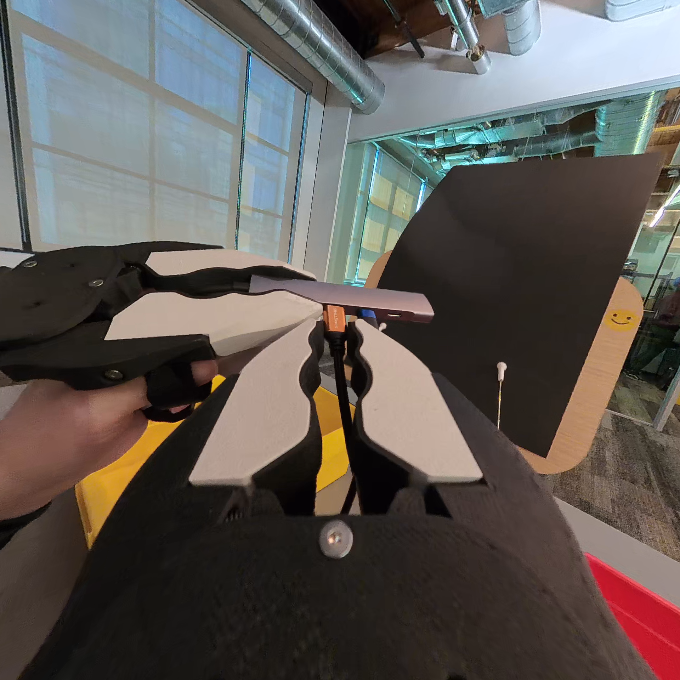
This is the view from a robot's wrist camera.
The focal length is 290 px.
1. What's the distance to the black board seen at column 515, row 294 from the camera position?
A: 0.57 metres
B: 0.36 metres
B
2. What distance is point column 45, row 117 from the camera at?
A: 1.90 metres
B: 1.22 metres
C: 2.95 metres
A
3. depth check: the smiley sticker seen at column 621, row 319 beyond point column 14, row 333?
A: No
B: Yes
B
